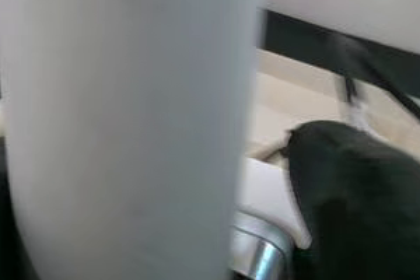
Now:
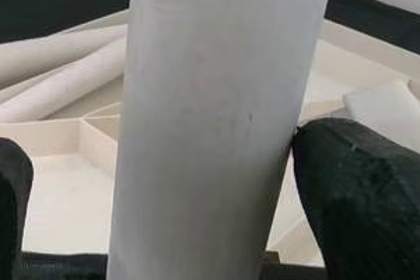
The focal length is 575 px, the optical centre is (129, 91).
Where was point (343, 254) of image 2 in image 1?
on the gripper
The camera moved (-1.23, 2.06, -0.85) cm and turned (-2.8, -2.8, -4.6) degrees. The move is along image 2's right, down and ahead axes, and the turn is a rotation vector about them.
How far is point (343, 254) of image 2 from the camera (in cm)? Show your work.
Same point in image 1: it moves with the camera, so can't triangulate
Estimated depth ≈ 7.7 cm
